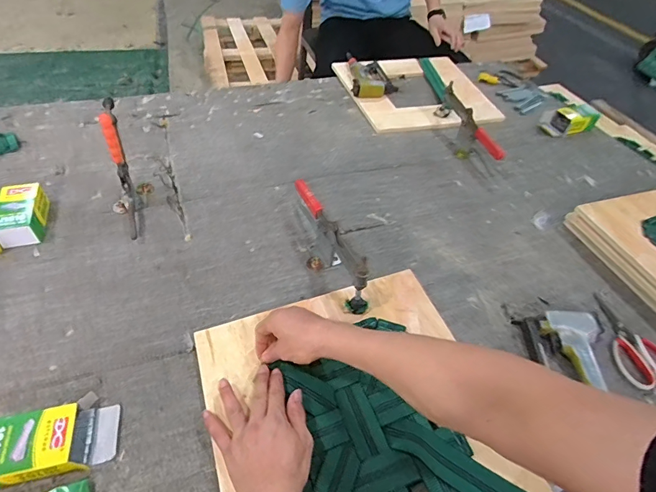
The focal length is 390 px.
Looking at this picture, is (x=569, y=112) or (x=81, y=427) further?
(x=569, y=112)

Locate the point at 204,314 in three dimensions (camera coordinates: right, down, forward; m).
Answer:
(-0.211, 0.117, 0.666)

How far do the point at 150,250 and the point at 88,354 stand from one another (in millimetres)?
216

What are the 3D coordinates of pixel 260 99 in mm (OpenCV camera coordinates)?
(-200, -436, 1156)

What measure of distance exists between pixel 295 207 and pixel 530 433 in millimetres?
613

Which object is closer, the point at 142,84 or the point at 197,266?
the point at 197,266

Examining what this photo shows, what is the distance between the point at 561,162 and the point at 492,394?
88.3 cm

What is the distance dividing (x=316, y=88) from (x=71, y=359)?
3.211 ft

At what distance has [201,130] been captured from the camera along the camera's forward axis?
1018 millimetres

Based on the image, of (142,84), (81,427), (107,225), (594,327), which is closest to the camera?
(81,427)

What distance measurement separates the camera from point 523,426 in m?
0.344

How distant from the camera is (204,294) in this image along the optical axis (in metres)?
0.688

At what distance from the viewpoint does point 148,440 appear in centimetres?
52.4

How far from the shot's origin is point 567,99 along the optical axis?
1.872 m

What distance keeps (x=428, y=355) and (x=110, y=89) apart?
228.8 centimetres

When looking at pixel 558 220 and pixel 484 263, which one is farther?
pixel 558 220

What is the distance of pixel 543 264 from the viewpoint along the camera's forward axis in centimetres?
78.9

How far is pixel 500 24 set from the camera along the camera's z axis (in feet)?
7.438

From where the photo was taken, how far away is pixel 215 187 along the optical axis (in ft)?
2.884

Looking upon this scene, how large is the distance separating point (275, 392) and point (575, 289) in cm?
60.9

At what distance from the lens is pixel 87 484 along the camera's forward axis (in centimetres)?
47.9

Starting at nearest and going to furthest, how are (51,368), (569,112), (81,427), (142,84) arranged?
(81,427), (51,368), (569,112), (142,84)

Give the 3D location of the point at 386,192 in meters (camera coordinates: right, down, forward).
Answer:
(0.138, -0.126, 0.916)
